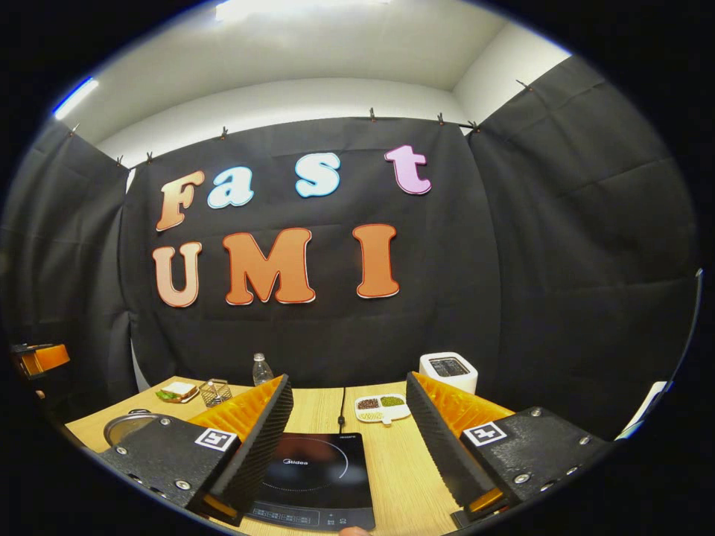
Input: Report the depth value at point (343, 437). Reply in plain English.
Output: That's 40.4cm.
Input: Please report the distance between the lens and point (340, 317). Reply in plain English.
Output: The camera is 88.1cm from point (340, 317).
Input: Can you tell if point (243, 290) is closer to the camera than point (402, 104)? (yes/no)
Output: yes
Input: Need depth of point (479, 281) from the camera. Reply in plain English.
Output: The depth is 92.8cm.
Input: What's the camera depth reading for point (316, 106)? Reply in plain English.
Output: 112.4cm from the camera.
